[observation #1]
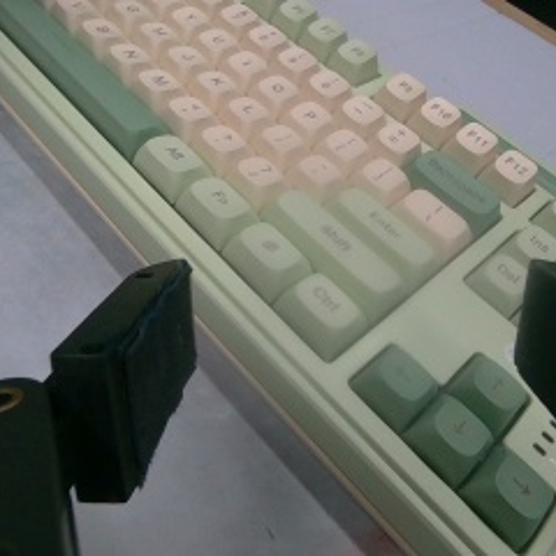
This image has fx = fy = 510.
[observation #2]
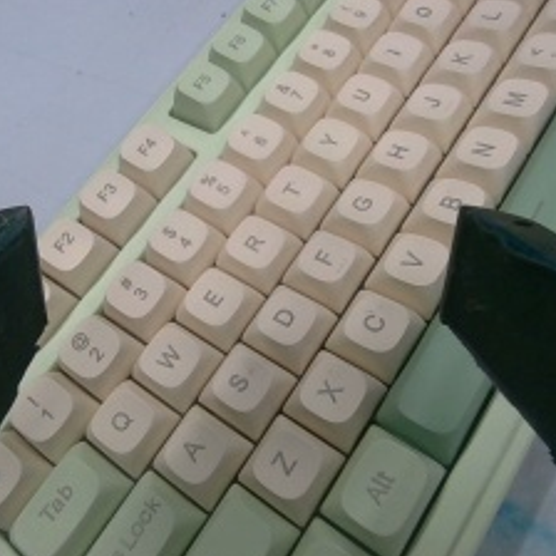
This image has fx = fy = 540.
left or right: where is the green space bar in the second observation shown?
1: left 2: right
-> 2
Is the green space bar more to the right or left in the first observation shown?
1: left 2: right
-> 1
